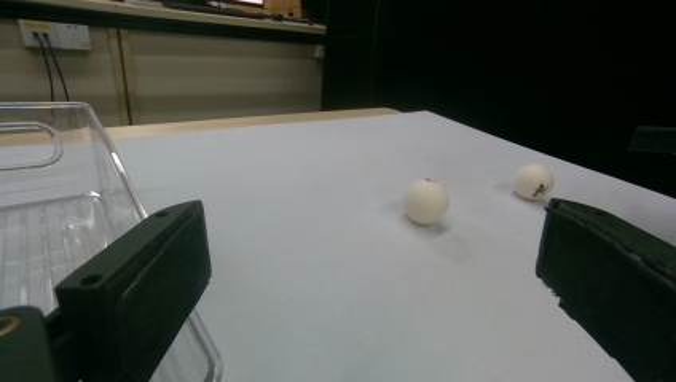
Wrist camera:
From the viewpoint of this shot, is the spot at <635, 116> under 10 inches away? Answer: No
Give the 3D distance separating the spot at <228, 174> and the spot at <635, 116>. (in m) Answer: ~0.808 metres
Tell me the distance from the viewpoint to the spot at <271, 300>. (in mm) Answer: ~203 millimetres
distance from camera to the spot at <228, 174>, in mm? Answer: ~336 millimetres
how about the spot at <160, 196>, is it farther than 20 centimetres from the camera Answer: Yes
